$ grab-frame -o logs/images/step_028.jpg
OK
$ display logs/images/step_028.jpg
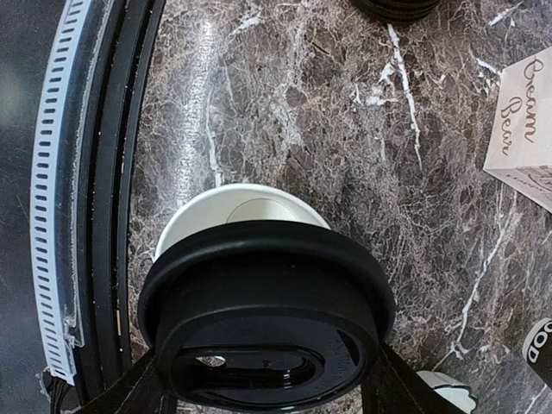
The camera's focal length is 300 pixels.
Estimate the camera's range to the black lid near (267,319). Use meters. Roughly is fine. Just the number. 0.07
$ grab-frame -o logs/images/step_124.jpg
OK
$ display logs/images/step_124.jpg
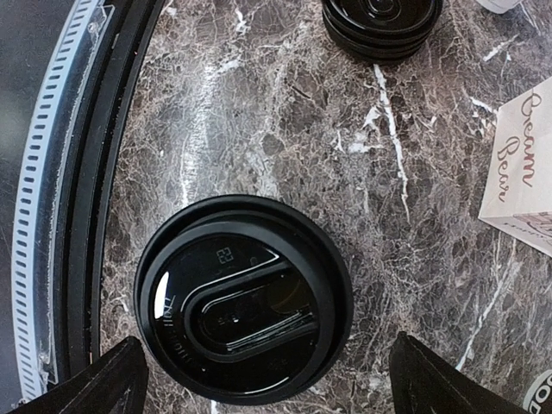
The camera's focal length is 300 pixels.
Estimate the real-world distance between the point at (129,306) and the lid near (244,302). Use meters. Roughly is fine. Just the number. 0.17
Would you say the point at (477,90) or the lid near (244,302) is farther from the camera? point at (477,90)
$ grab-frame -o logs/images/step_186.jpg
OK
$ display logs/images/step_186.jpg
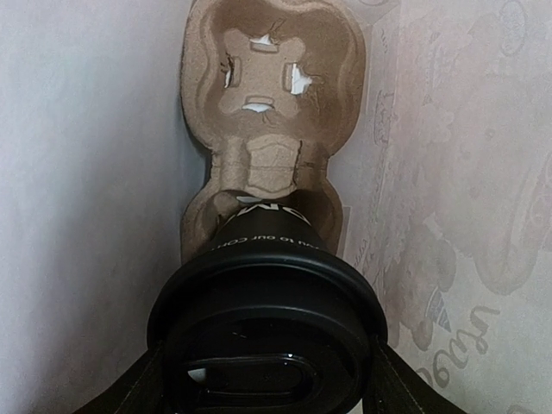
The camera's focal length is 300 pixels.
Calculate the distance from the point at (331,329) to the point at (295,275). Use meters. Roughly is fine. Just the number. 0.02
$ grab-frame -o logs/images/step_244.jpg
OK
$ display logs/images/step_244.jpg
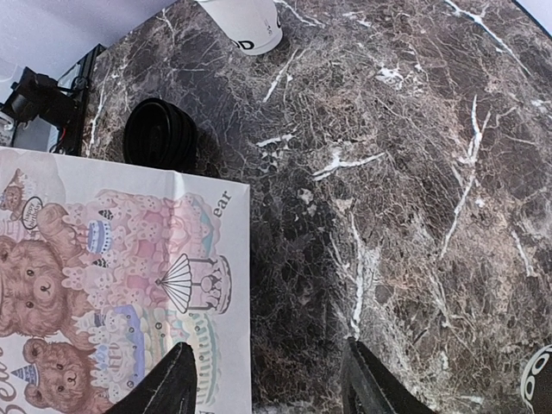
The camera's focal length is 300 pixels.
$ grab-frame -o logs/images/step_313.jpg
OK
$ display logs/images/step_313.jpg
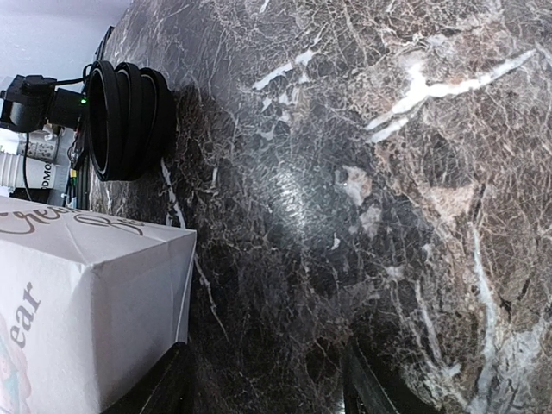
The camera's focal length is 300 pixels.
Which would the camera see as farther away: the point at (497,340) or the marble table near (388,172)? marble table near (388,172)
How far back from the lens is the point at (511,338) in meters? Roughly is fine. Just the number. 0.06
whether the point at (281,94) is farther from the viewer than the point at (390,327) Yes
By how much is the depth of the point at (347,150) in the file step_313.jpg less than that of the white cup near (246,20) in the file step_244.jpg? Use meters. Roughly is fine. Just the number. 0.18
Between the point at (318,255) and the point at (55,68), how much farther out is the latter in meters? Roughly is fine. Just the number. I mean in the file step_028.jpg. 0.15
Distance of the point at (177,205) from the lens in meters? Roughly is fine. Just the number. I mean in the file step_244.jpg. 0.18
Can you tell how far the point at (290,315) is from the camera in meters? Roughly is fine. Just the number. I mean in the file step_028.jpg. 0.06
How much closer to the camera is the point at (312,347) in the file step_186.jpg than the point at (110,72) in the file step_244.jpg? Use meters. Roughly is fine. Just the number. 0.40
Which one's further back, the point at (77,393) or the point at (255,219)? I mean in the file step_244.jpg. point at (255,219)
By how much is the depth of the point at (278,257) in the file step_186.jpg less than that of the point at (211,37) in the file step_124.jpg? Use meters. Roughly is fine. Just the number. 0.15
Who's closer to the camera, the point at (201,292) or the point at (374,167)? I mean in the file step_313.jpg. point at (374,167)
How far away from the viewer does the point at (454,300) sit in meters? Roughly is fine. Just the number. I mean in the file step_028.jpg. 0.24
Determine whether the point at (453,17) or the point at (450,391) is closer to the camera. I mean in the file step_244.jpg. point at (450,391)
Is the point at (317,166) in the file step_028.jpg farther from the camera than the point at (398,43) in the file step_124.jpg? Yes
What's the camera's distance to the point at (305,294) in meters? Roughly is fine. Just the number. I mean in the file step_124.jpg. 0.10
